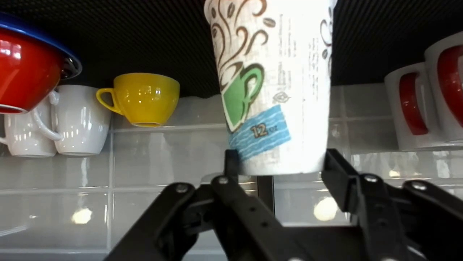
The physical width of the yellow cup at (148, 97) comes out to 7.3 cm.
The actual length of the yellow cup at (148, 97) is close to 11.3 cm.
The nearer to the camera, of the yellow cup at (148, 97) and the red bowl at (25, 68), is the red bowl.
